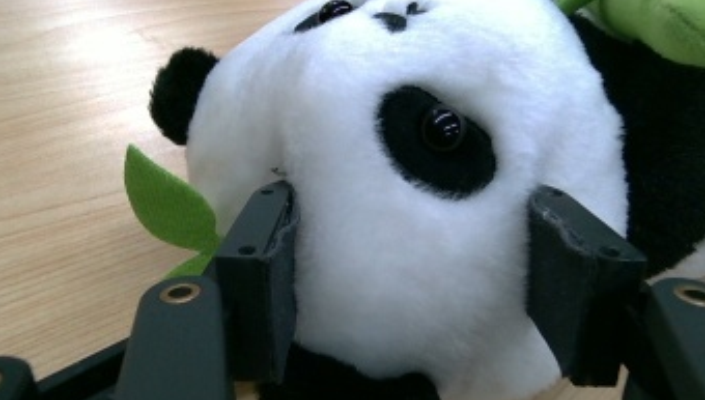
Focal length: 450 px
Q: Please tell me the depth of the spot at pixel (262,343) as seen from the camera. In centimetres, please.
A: The camera is 7.1 cm from the spot at pixel (262,343).
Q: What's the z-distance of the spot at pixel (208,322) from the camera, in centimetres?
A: The camera is 6.1 cm from the spot at pixel (208,322).
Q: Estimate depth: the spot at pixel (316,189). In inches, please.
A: Approximately 3.3 in.
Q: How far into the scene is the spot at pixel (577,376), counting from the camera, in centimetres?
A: About 6.8 cm from the camera.
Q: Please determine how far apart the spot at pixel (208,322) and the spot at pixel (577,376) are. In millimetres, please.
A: Straight line: 56 mm.
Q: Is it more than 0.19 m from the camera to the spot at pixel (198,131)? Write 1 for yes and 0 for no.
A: 0
